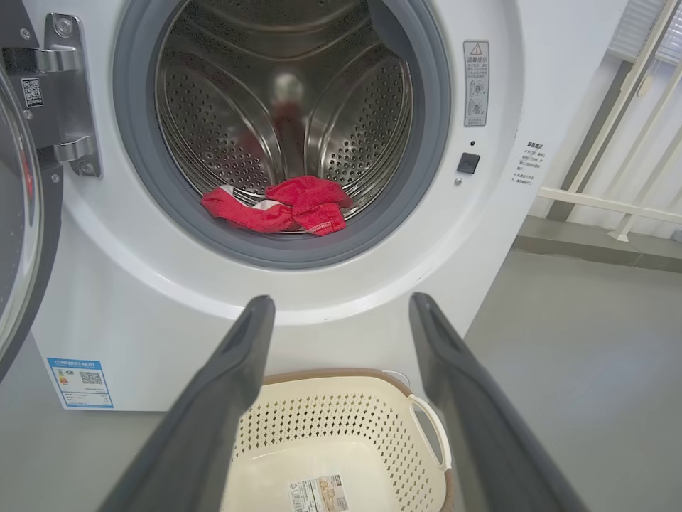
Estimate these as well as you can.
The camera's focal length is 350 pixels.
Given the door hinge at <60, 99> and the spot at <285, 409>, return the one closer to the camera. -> the door hinge at <60, 99>
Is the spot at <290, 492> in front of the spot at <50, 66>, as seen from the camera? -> no
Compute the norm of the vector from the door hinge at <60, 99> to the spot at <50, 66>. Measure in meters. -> around 0.031 m
